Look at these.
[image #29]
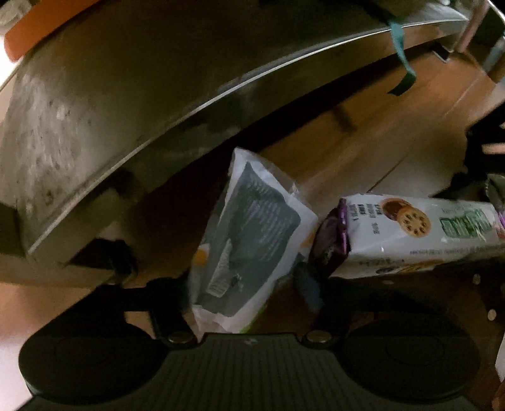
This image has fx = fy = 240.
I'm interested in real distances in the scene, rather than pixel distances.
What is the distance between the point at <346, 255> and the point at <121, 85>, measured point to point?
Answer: 123 mm.
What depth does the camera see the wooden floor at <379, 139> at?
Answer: 182 mm.
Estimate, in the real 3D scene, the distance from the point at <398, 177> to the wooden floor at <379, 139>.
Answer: 38 mm.
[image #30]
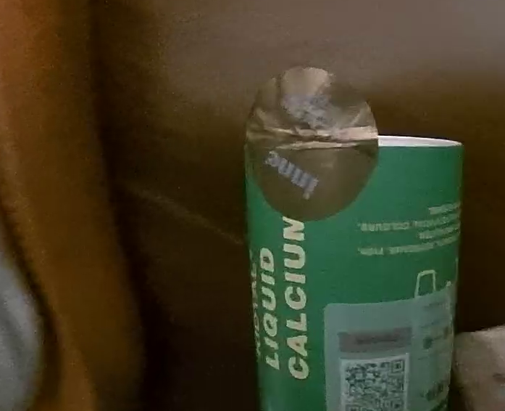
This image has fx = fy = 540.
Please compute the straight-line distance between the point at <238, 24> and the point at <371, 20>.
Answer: 37 mm.
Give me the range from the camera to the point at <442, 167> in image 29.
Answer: 172 mm.
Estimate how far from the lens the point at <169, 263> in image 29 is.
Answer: 164 mm.
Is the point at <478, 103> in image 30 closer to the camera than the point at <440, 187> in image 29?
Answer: Yes.
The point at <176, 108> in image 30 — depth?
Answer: 161 mm.
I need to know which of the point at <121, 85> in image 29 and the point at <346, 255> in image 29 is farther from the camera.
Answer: The point at <346, 255> in image 29.
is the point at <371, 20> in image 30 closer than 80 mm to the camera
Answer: No.
